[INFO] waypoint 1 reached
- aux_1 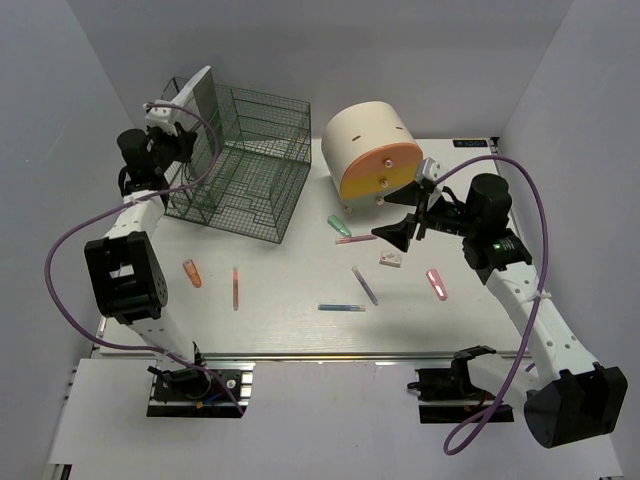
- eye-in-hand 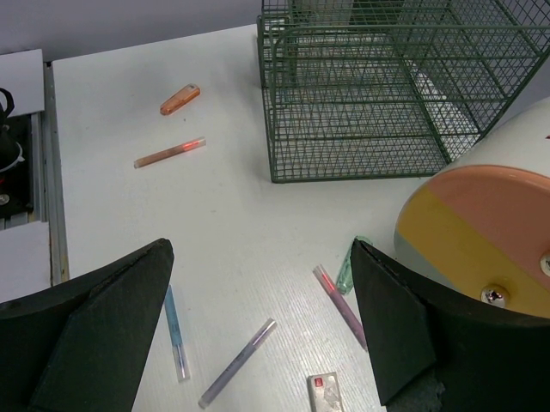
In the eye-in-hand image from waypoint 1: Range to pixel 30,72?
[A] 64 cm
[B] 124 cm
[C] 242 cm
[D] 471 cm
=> A
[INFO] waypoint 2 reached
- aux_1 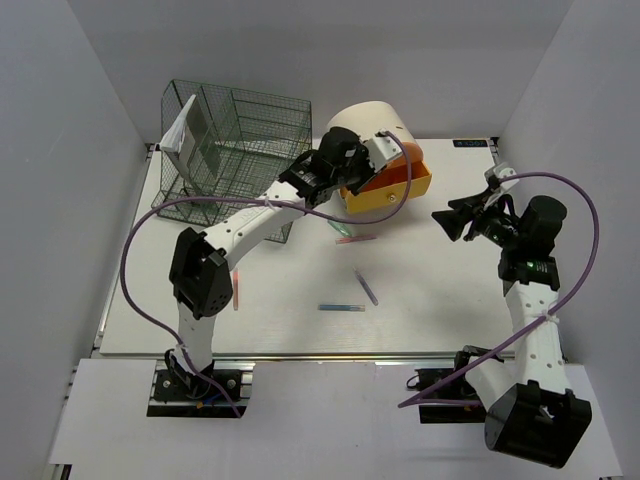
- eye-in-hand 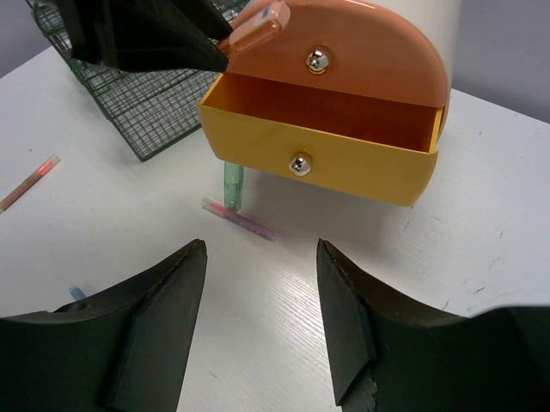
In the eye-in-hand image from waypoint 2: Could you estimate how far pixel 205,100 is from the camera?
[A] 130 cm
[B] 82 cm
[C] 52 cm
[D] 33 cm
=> D
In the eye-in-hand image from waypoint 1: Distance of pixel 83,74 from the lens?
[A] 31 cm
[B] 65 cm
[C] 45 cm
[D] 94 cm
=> B
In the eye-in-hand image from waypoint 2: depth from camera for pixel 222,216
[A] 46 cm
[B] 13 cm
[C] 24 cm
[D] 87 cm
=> A
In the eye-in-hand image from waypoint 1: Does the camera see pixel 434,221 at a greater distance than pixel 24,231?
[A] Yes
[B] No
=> B
